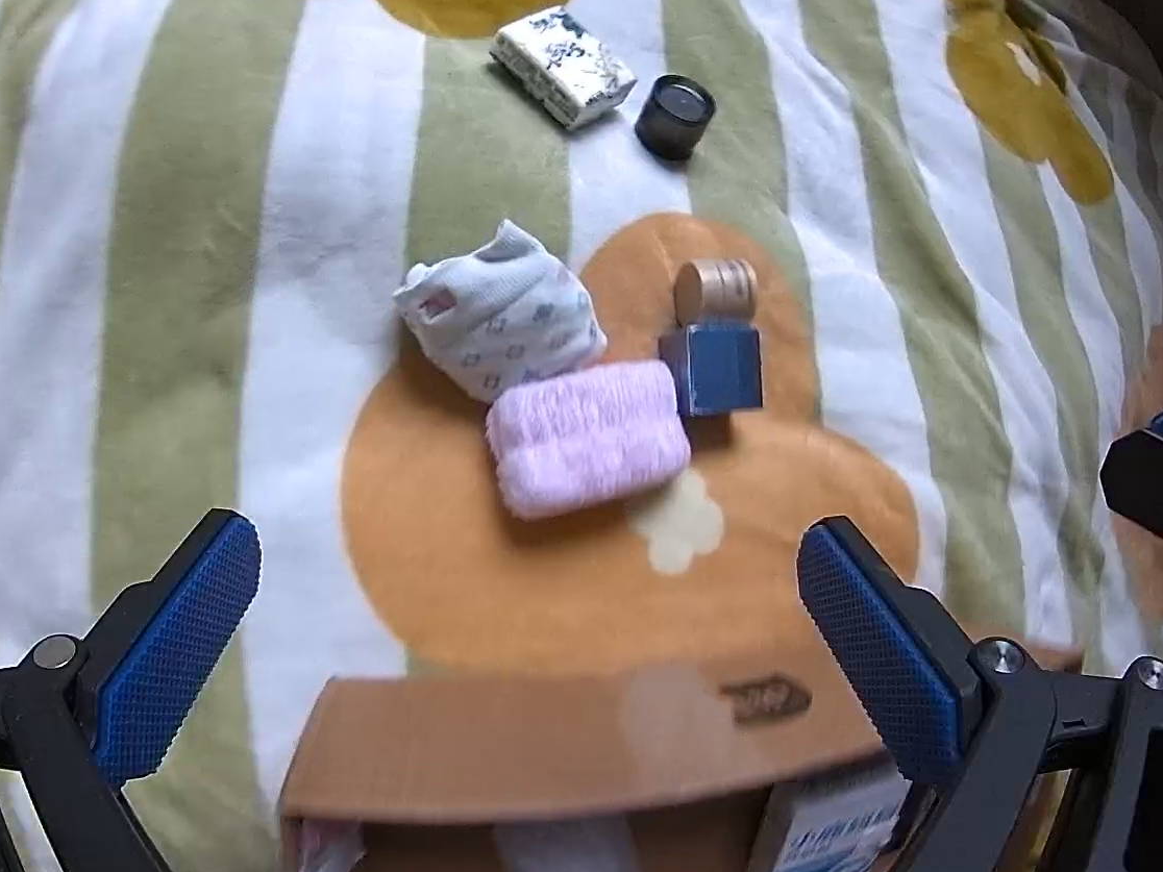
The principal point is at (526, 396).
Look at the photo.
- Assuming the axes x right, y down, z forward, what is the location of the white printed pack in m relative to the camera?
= (0.014, -0.135, 0.295)
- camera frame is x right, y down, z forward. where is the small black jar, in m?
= (0.071, -0.113, 0.302)
